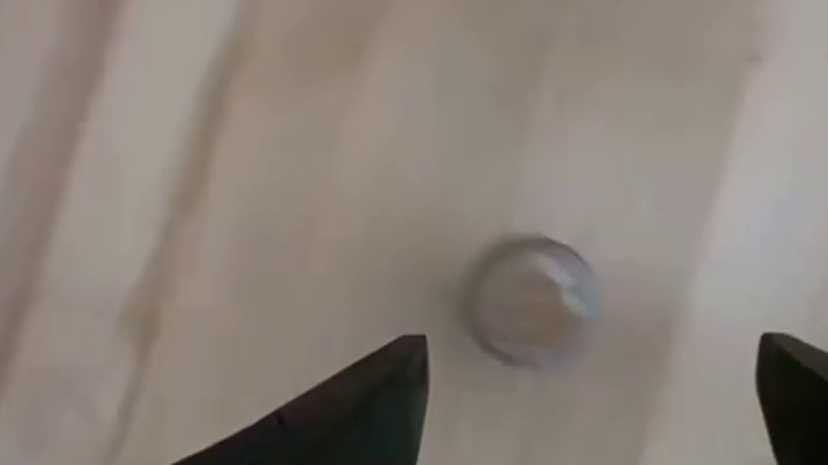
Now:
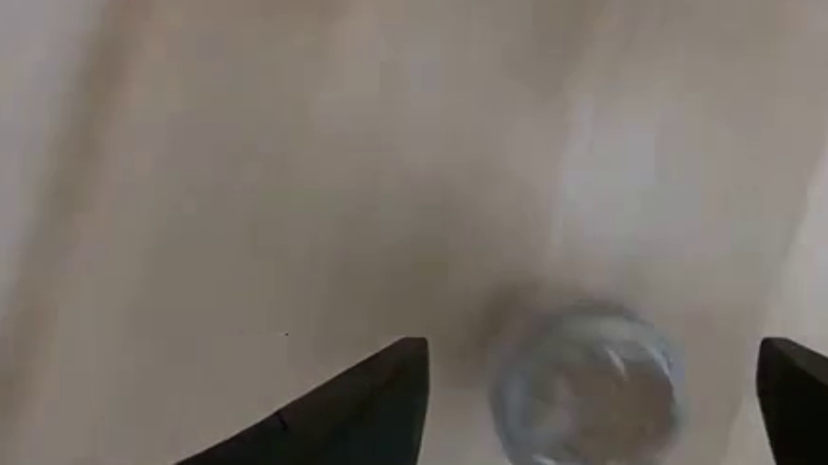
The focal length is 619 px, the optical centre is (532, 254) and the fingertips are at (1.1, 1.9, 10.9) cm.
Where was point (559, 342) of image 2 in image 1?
[516, 263]
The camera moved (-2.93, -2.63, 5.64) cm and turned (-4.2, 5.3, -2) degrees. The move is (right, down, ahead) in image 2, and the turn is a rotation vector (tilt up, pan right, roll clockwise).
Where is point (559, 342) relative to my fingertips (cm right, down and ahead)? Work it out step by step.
In image 1: (516, 263)
Lens distortion: small
Without the rotation = (516, 263) rotated by (4.2, -5.3, 2) degrees = (459, 216)
Disparity in y = 216 − 342 = -126 px
Pixels from centre = 216 − 254 = -38 px
Depth = (focal length × move down − pixels from centre × move ahead) / disparity = (619 × (-2.63) − (-38) × 5.64) / (-126) = (-1627.97 − (-214.32)) / (-126) = -1413.65 / (-126) = 11.2 cm
Right of the camera = (x − centre x) × depth / focal length = (559 − 532) × 11.2 / 619 = 0.5 cm
Down from the camera = (y − centre y) × depth / focal length = (342 − 254) × 11.2 / 619 = 1.6 cm
From the fingertips = (right, down, depth) − fingertips = (0.5, 1.6, 11.2) − (1.1, 1.9, 10.9) = (-0.6, -0.3, 0.3) cm
If I closed now, would that point be between the fingertips? yes
